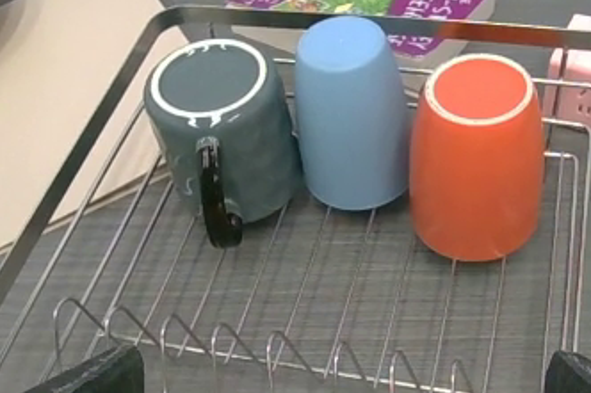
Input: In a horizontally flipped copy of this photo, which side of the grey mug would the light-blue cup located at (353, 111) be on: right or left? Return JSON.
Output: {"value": "left"}
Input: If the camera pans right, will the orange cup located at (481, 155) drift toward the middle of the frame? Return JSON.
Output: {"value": "yes"}
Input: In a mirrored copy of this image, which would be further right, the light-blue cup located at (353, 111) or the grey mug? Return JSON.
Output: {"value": "the grey mug"}
